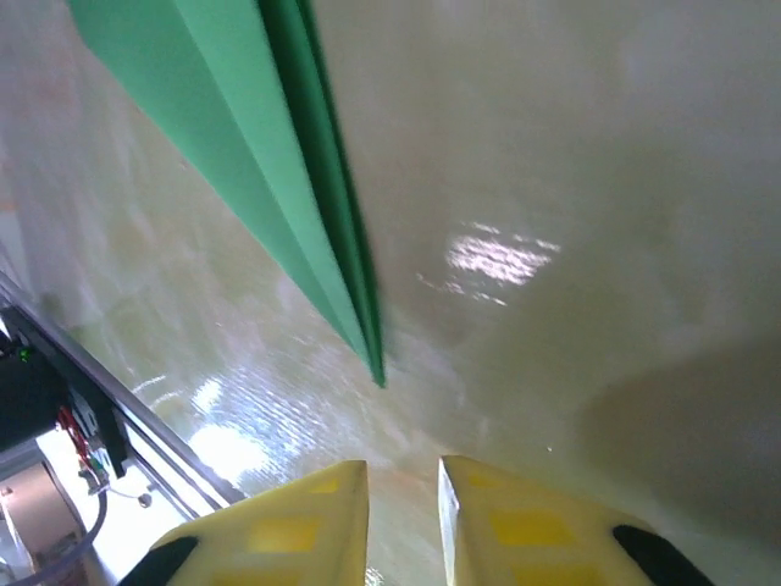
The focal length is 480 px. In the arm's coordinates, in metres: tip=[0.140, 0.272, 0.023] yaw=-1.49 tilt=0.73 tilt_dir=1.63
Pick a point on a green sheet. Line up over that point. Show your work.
Green sheet: pixel (228, 76)
Going straight down, the gripper lands at: (440, 446)
Offset right in the picture ≈ -0.054 m
Offset up in the picture ≈ 0.074 m
Picture right, in the arm's axes = (cos(yaw), sin(yaw)) = (cos(-1.49), sin(-1.49)) = (0.081, -0.997)
Picture up, in the arm's axes = (-sin(yaw), cos(yaw)) = (0.997, 0.081)
Move = offset right × picture right + offset up × picture up = -0.054 × (0.081, -0.997) + 0.074 × (0.997, 0.081) = (0.069, 0.060) m
Target = tip + move = (0.140, 0.272) + (0.069, 0.060) = (0.209, 0.332) m
Distance to move = √(0.069² + 0.060²) = 0.091 m
Lined up before the move (within 0.02 m)? 0.091 ≥ 0.02, so no
